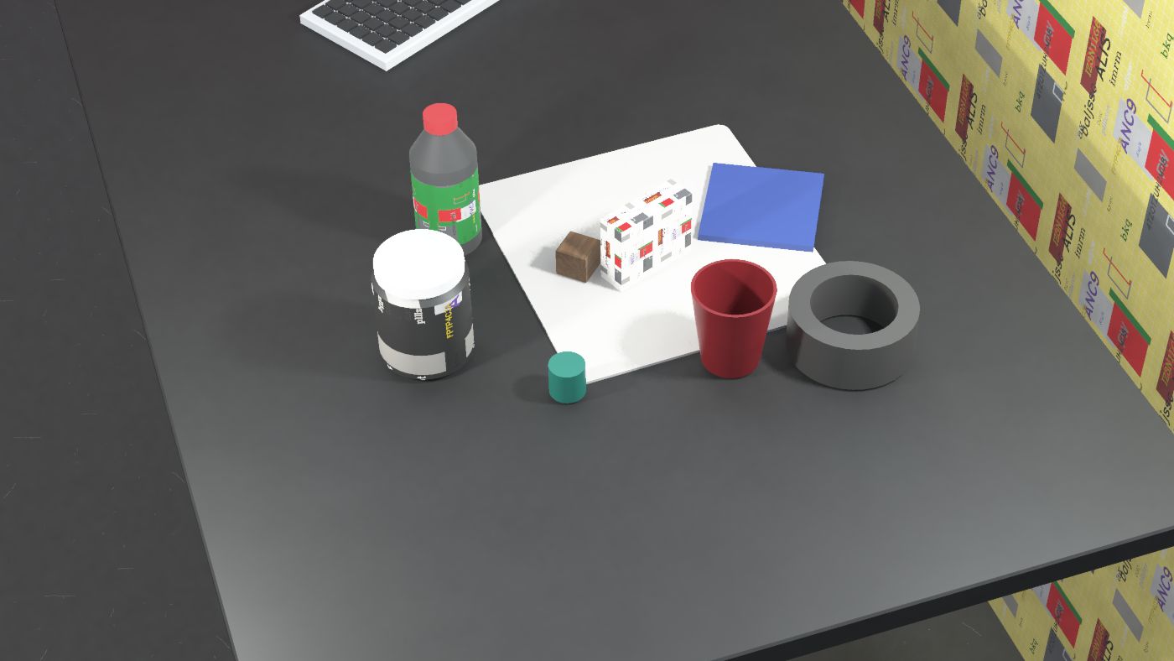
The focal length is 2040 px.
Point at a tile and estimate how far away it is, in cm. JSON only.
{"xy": [761, 207], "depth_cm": 191.3}
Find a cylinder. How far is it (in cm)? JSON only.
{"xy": [567, 377], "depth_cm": 171.9}
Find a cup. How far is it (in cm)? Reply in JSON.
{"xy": [732, 314], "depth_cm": 169.7}
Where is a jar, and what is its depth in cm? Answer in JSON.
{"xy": [423, 304], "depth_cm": 170.1}
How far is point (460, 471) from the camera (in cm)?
168.8
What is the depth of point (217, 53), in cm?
212.1
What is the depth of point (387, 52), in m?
2.093
